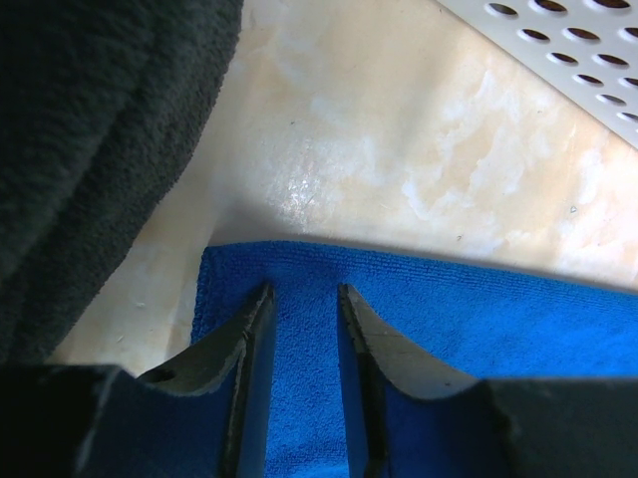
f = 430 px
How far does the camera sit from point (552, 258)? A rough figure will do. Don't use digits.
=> eight inches
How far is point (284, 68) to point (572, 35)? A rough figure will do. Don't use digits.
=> three inches
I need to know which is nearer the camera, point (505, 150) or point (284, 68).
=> point (284, 68)
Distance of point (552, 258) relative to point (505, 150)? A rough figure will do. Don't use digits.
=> three inches
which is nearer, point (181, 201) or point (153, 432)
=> point (153, 432)
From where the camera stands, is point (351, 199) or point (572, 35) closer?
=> point (572, 35)
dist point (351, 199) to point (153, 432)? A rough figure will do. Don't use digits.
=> five inches
